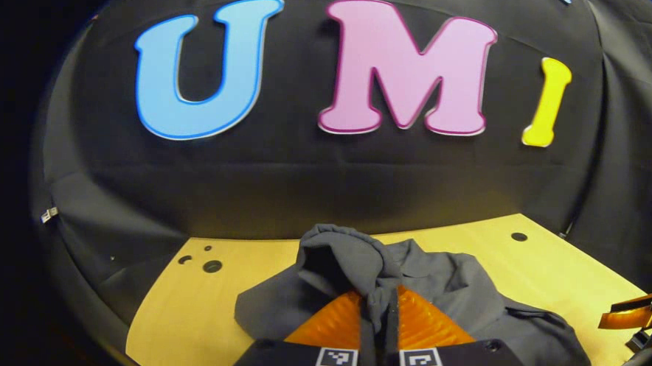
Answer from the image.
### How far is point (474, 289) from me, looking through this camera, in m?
roughly 0.34 metres

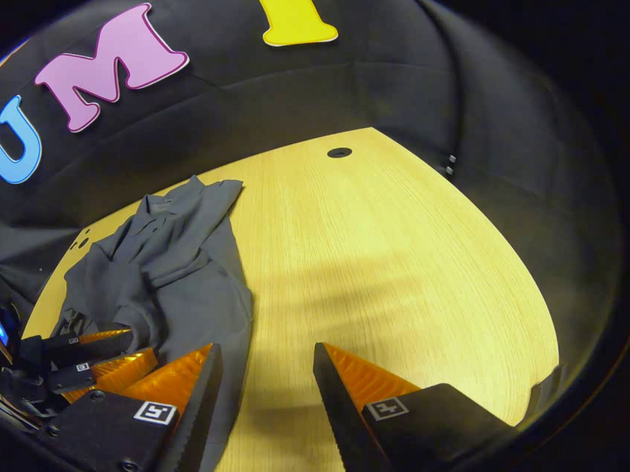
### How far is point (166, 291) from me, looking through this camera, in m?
roughly 0.29 metres

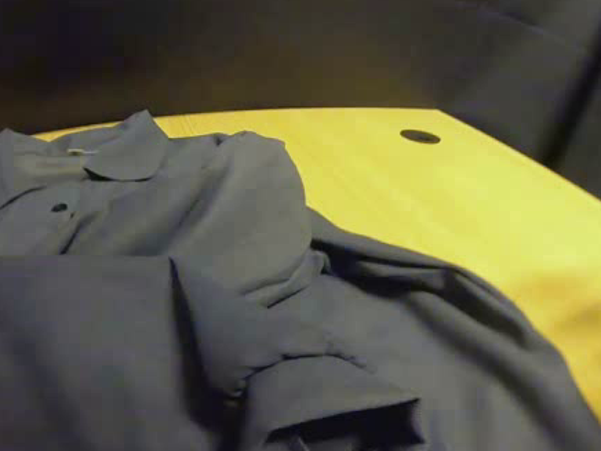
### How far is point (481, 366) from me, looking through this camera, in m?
roughly 0.20 metres

